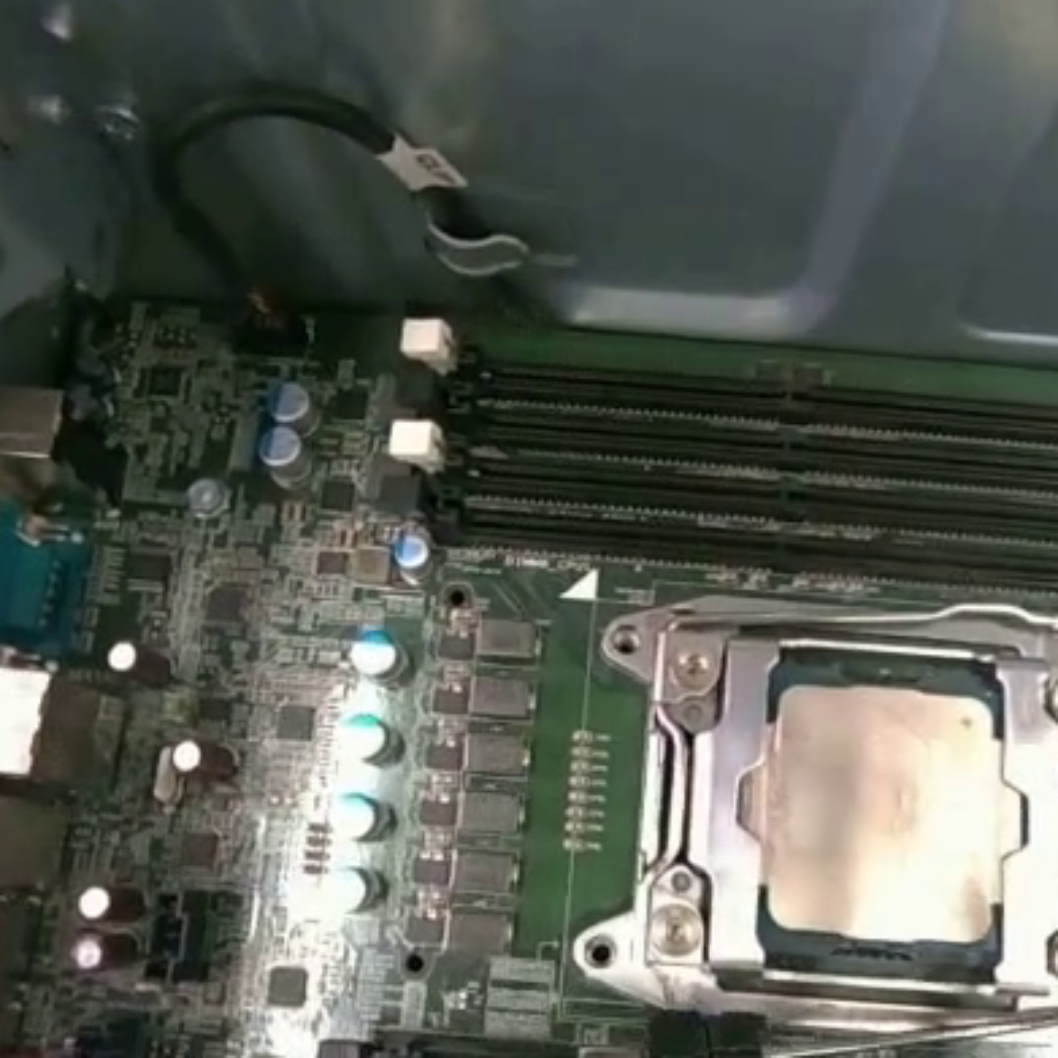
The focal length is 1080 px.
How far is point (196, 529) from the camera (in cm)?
20.2
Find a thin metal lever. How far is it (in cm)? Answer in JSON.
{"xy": [1005, 1021], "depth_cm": 18.4}
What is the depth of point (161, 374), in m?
0.209
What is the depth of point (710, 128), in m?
0.163
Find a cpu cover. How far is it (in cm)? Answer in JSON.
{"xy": [702, 772], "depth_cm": 18.9}
